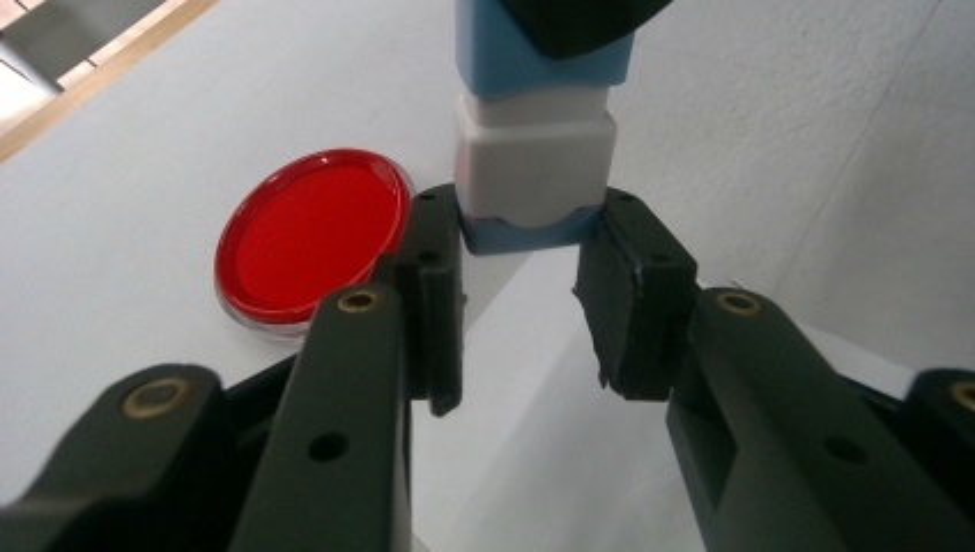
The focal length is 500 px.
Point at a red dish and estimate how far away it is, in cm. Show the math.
Position in the image: (311, 244)
Edge pixels: (227, 303), (391, 163)
Apparent span = √((391 − 227)² + (303 − 163)²) = 216 px
Real span ≈ 7.5 cm
Depth = focal length × real span ÷ apparent span = 500 × 7.5 ÷ 216 = 17.4 cm
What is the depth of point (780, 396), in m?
0.059
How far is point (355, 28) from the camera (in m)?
0.275
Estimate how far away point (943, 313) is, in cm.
12.5
